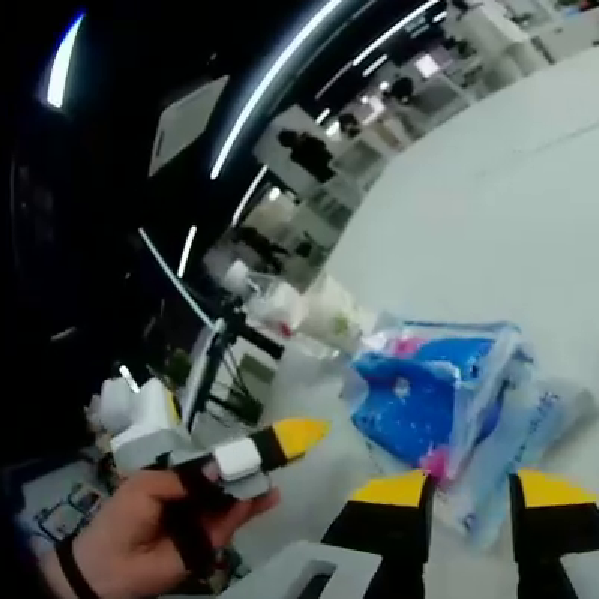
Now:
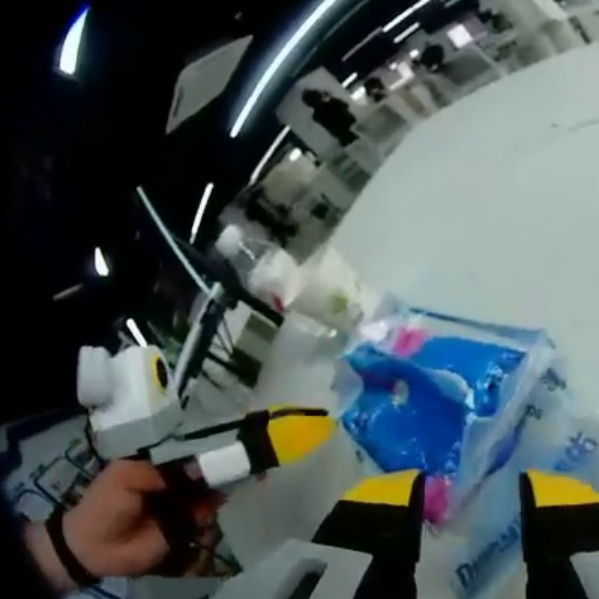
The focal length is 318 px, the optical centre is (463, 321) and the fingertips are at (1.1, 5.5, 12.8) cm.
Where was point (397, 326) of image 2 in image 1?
[393, 338]
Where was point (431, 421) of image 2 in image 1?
[430, 404]
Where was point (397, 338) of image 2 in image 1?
[395, 346]
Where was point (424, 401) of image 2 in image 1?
[422, 389]
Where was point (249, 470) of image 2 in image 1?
[260, 465]
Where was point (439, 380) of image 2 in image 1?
[433, 368]
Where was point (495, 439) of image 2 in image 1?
[480, 406]
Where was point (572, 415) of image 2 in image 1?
[540, 380]
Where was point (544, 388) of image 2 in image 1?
[515, 364]
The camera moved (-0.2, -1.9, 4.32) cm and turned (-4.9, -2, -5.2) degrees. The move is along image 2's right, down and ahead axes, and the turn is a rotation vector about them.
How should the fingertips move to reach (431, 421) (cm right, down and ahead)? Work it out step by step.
In image 1: (430, 404)
Lens distortion: small
With the camera's turn undone = (430, 404) rotated by (4.9, 2, 5.2) degrees = (436, 373)
Parallax in y = 373 − 421 = -48 px
Pixels from centre = 373 − 321 = 52 px
Depth = (focal length × move down − pixels from centre × move ahead) / parallax = (318 × (-1.9) − 52 × 4.32) / (-48) = (-604.2 − 224.64) / (-48) = -828.84 / (-48) = 17.3 cm
Right of the camera ≈ -1.8 cm
Down from the camera ≈ 5.6 cm
From the fingertips = (right, down, depth) − fingertips = (-1.8, 5.6, 17.3) − (1.1, 5.5, 12.8) = (-2.9, 0.1, 4.5) cm
Between the fingers? no
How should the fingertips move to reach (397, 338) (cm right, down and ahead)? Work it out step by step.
In image 1: (395, 346)
Lens distortion: small
With the camera's turn undone = (395, 346) rotated by (4.9, 2, 5.2) degrees = (406, 313)
Parallax in y = 313 − 338 = -25 px
Pixels from centre = 313 − 321 = -8 px
Depth = (focal length × move down − pixels from centre × move ahead) / parallax = (318 × (-1.9) − (-8) × 4.32) / (-25) = (-604.2 − (-34.56)) / (-25) = -569.64 / (-25) = 22.8 cm
Right of the camera ≈ -4.9 cm
Down from the camera ≈ 1.2 cm
From the fingertips = (right, down, depth) − fingertips = (-4.9, 1.2, 22.8) − (1.1, 5.5, 12.8) = (-6.0, -4.3, 10.0) cm
Between the fingers? no
